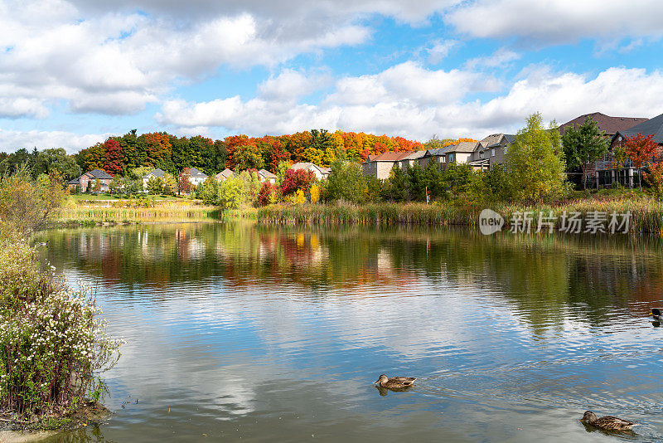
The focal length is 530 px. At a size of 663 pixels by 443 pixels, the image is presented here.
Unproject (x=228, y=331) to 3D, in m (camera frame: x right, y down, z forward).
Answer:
(-2.59, 2.76, 13.30)

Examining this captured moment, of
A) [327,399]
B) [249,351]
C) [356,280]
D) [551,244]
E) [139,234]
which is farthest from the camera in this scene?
[139,234]

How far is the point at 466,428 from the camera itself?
776 centimetres

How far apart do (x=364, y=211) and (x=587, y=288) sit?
48.2 m

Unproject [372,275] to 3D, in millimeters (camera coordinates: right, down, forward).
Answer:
(1780, 2356, 22984)

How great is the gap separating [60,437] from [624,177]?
263 feet

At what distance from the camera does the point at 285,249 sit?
35500 mm

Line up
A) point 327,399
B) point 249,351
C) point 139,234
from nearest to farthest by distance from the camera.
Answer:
point 327,399 < point 249,351 < point 139,234

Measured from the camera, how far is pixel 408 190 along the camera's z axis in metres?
77.4

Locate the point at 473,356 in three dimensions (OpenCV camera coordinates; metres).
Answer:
(2.96, 2.81, 11.05)

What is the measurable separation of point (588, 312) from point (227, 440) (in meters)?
11.8

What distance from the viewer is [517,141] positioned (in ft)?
198

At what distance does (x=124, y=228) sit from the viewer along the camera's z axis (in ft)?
195

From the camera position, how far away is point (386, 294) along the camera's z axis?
18.4 m

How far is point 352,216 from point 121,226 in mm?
28441

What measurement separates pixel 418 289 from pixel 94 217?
63.9 m

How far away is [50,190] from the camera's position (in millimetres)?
42375

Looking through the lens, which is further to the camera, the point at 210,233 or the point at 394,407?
the point at 210,233

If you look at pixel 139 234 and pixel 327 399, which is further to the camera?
pixel 139 234

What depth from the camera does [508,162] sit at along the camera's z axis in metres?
61.8

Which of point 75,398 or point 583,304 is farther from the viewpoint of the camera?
point 583,304

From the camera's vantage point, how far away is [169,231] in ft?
177

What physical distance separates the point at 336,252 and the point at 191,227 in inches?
1334
